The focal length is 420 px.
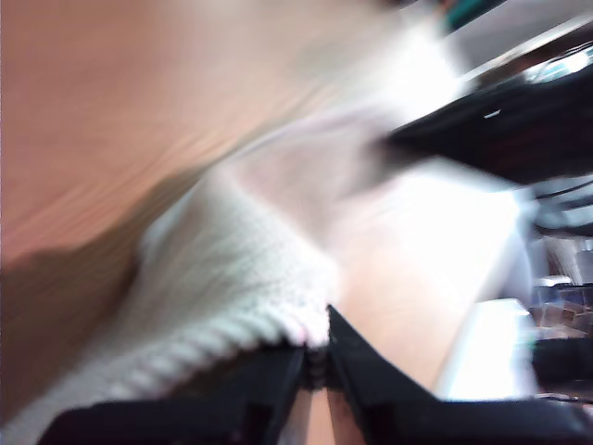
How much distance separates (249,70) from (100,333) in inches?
8.36

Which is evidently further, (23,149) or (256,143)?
(256,143)

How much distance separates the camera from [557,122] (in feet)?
0.731

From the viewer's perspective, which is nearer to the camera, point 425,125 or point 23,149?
point 23,149

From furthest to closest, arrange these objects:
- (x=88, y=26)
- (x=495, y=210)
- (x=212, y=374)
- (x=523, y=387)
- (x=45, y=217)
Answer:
(x=495, y=210), (x=523, y=387), (x=88, y=26), (x=45, y=217), (x=212, y=374)

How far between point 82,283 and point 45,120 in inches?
3.15

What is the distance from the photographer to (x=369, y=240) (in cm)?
35.5

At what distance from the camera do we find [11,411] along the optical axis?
0.157m

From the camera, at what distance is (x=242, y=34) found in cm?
32.0

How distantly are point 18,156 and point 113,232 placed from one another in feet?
0.168

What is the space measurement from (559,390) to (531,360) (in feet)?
0.135

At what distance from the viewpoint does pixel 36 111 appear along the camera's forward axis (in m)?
0.198

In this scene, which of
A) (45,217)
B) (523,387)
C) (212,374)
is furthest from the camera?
(523,387)

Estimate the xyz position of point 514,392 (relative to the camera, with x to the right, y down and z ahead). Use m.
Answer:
(0.235, 0.183, 0.467)

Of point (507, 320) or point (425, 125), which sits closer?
point (425, 125)

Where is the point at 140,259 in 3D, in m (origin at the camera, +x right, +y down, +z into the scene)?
(-0.081, 0.016, 0.211)

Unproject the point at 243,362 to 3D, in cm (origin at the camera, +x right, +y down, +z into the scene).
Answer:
(-1.4, 3.2, 9.9)

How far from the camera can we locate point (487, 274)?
510 millimetres

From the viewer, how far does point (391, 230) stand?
385mm

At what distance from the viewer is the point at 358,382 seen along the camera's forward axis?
0.085 metres

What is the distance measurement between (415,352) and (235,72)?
26.7 cm

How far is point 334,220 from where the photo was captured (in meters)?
0.330
